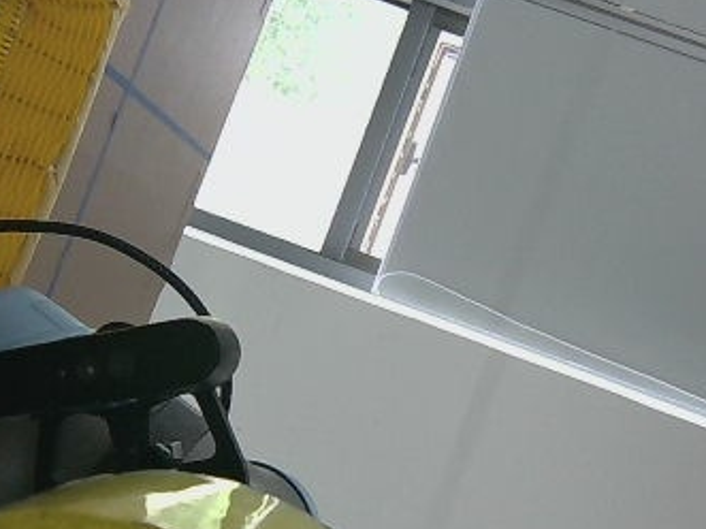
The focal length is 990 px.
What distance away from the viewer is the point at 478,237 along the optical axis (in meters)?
2.579

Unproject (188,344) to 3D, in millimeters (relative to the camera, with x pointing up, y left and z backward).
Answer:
(-24, 49, -296)

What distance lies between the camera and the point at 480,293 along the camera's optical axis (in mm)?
2573

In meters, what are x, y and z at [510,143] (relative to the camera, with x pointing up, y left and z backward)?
(0.314, -0.412, -2.581)

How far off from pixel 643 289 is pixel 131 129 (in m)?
1.759

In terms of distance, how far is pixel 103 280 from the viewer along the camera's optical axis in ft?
3.893

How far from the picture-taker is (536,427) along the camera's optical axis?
248.3 cm

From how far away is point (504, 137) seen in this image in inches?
101.70

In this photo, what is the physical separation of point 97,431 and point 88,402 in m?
0.022

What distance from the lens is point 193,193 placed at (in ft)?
4.646

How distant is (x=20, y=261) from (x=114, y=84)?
294mm

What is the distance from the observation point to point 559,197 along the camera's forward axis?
256.5cm

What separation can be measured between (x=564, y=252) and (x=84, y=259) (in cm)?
168.5

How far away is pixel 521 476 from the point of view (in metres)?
2.481

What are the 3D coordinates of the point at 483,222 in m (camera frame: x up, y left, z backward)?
(0.108, -0.340, -2.580)

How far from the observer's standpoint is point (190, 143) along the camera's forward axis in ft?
4.375

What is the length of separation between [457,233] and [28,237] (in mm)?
1879
